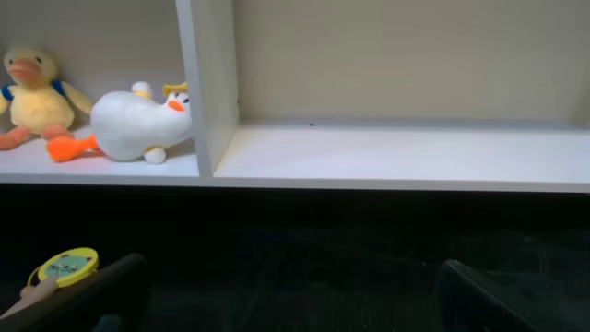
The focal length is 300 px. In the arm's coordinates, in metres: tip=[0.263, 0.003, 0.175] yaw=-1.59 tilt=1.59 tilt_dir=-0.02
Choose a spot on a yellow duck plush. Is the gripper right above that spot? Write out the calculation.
Yellow duck plush: at (41, 112)
Going straight down, the gripper lands: below the image
Gap right in the image ≈ -0.309 m
Gap up in the image ≈ 0.269 m
Image right, in the arm's axes = (cos(yaw), sin(yaw)) = (cos(-1.59), sin(-1.59)) = (-0.019, -1.000)
Image up, in the arm's axes = (-sin(yaw), cos(yaw)) = (1.000, -0.019)
Move = gap right * image right + gap up * image up = -0.309 * (-0.019, -1.000) + 0.269 * (1.000, -0.019) = (0.275, 0.304) m
New position = tip + move = (0.263, 0.003) + (0.275, 0.304) = (0.538, 0.307) m
Distance to move = sqrt(0.275^2 + 0.304^2) = 0.410 m
Lined up (within 0.02 m)? 0.410 >= 0.02, so no
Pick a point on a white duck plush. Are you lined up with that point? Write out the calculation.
White duck plush: at (140, 125)
Going straight down, the gripper lands: below the image
Gap right in the image ≈ -0.158 m
Gap up in the image ≈ 0.208 m
Image right, in the arm's axes = (cos(yaw), sin(yaw)) = (cos(-1.59), sin(-1.59)) = (-0.019, -1.000)
Image up, in the arm's axes = (-sin(yaw), cos(yaw)) = (1.000, -0.019)
Move = gap right * image right + gap up * image up = -0.158 * (-0.019, -1.000) + 0.208 * (1.000, -0.019) = (0.211, 0.154) m
New position = tip + move = (0.263, 0.003) + (0.211, 0.154) = (0.474, 0.157) m
Distance to move = sqrt(0.211^2 + 0.154^2) = 0.261 m
Lined up (within 0.02 m)? 0.261 >= 0.02, so no
